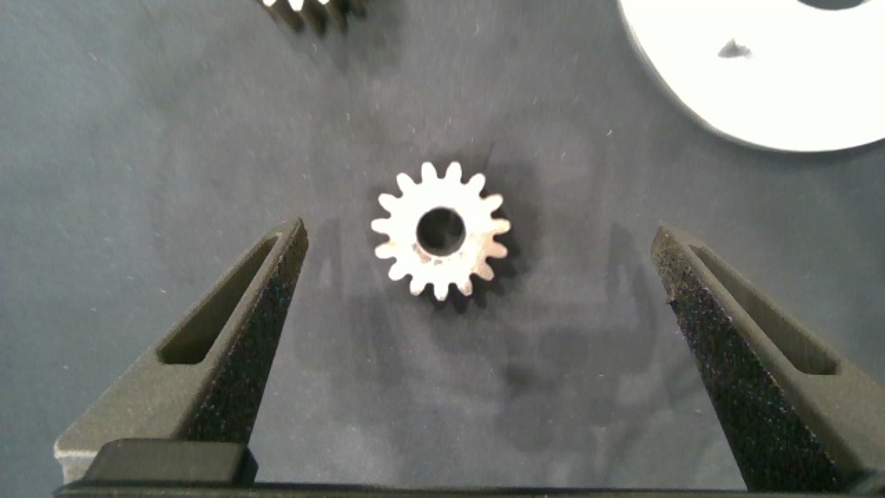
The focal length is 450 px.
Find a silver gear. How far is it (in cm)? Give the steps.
Position in the image: (434, 269)
Edge pixels: (399, 279), (484, 181)
Span in the image = sqrt((484 - 399)^2 + (279 - 181)^2) = 130 px
Actual span: about 4.0 cm
Depth = focal length * actual span / span in the image = 450 * 4.0 / 130 = 13.8 cm
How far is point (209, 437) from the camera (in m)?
0.073
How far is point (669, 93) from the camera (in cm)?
15.6
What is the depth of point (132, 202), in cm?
15.8
